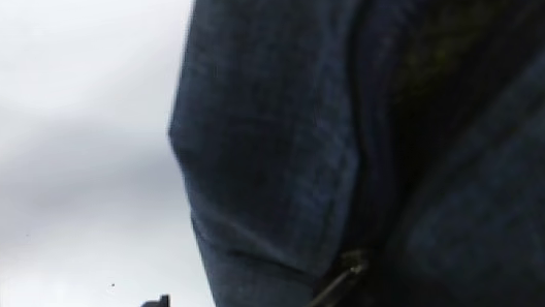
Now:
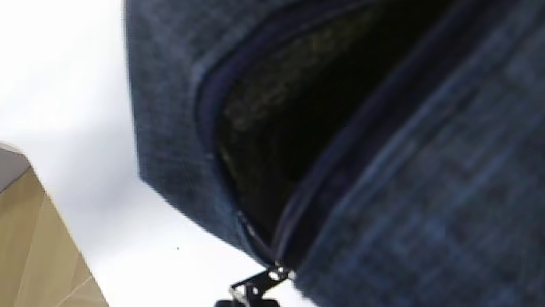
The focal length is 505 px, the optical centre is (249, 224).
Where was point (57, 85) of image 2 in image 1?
[53, 64]
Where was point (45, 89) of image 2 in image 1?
[38, 64]
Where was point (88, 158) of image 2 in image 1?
[52, 149]
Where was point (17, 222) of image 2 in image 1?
out of view
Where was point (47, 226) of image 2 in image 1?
out of view
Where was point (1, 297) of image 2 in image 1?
out of view
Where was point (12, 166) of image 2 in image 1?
out of view
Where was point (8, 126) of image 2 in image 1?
out of view
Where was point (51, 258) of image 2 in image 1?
out of view
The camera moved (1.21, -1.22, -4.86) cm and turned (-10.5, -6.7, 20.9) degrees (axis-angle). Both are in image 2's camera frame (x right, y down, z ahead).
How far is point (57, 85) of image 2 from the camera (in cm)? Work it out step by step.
Same point in image 1: (53, 64)
Lens distortion: small
Without the rotation = (53, 64) rotated by (10.5, 6.7, -20.9) degrees = (46, 41)
Parallax in y = 41 − 85 = -44 px
Pixels from centre = 41 − 224 = -183 px
Depth = (focal length × move down − pixels from centre × move ahead) / parallax = (505 × (-1.22) − (-183) × (-4.86)) / (-44) = (-616.1 − 889.38) / (-44) = -1505.48 / (-44) = 34.2 cm
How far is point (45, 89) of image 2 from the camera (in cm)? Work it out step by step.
Same point in image 1: (38, 64)
Lens distortion: small
Without the rotation = (38, 64) rotated by (10.5, 6.7, -20.9) degrees = (33, 47)
Parallax in y = 47 − 89 = -42 px
Pixels from centre = 47 − 224 = -177 px
Depth = (focal length × move down − pixels from centre × move ahead) / parallax = (505 × (-1.22) − (-177) × (-4.86)) / (-42) = (-616.1 − 860.22) / (-42) = -1476.32 / (-42) = 35.2 cm
